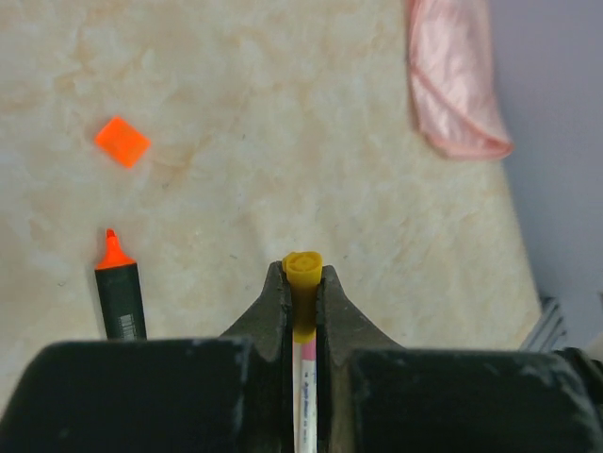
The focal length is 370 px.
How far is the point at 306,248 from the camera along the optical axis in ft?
1.227

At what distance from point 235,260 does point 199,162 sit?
0.090 m

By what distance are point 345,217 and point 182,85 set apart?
0.209m

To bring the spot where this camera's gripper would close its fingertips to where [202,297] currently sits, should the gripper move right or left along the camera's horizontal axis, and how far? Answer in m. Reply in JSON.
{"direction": "left", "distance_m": 0.088}

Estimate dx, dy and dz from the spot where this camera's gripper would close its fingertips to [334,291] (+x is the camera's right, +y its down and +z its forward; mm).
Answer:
(7, 0, -38)

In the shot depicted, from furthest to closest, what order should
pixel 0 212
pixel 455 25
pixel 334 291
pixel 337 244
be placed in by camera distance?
pixel 455 25 > pixel 337 244 > pixel 0 212 > pixel 334 291

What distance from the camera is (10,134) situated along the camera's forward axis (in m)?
0.239

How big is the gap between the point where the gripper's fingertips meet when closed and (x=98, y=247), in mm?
190

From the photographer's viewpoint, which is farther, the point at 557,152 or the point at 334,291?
the point at 557,152

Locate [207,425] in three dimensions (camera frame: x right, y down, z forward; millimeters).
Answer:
(-8, 16, 30)

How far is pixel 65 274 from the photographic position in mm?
251

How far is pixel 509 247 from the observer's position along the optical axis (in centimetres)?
62.6

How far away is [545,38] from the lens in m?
0.576

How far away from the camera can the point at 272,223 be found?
0.352 meters

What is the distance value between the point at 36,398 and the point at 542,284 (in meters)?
0.844

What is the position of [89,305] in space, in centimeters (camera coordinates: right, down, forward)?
(-15.3, 5.5, 25.8)

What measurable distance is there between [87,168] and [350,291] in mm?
275

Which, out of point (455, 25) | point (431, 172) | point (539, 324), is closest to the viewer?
point (431, 172)

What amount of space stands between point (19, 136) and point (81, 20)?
99 mm

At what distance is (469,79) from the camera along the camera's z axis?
0.581 meters

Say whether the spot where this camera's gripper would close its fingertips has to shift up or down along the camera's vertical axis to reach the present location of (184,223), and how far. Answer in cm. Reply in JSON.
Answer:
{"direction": "up", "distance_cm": 2.2}

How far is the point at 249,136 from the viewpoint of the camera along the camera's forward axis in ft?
1.128

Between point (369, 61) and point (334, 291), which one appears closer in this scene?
point (334, 291)

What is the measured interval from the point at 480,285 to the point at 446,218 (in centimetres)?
12.9

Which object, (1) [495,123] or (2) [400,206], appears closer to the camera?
(2) [400,206]

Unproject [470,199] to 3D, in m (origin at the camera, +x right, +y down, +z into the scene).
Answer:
(0.253, -0.042, 0.565)

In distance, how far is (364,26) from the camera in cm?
45.0
